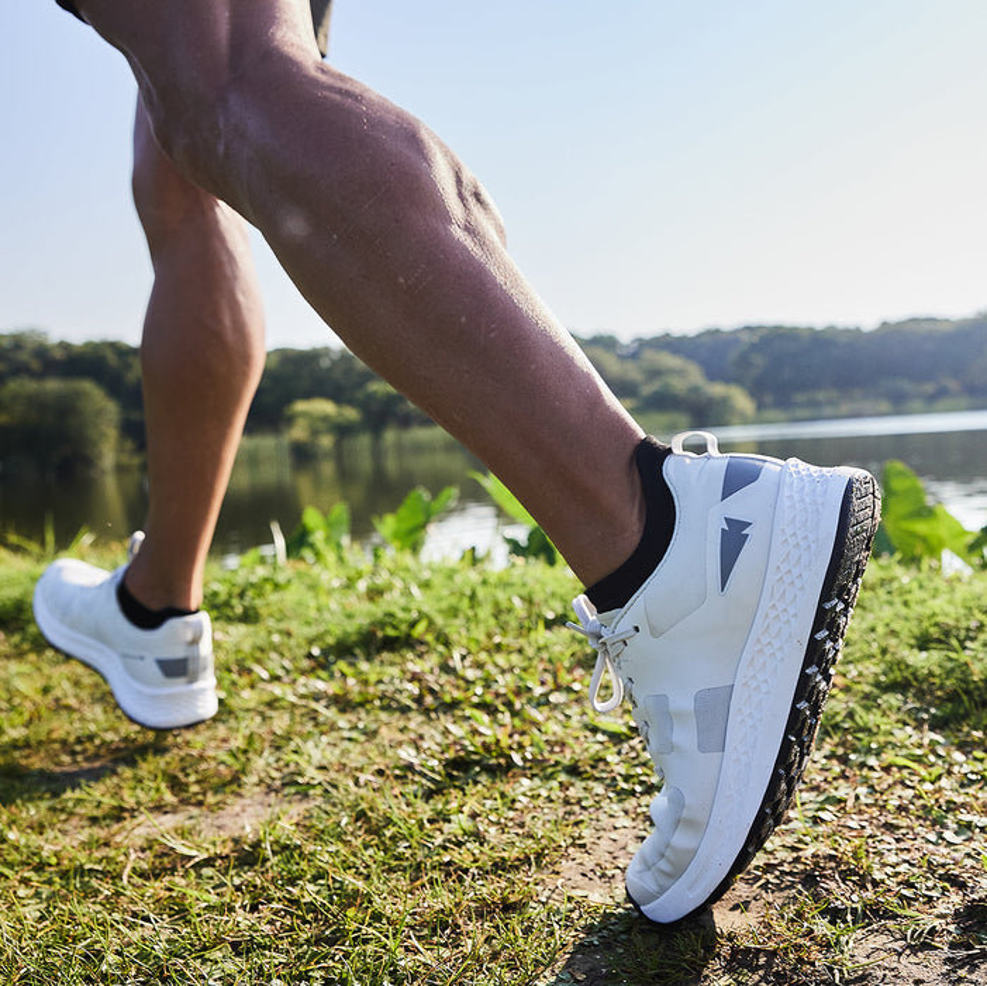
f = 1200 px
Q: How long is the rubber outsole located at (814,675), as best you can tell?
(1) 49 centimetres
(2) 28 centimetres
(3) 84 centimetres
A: 2
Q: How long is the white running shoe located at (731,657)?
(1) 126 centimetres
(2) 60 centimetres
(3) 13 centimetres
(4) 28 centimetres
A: 4
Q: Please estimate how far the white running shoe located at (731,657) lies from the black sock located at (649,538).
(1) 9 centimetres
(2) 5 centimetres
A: 1
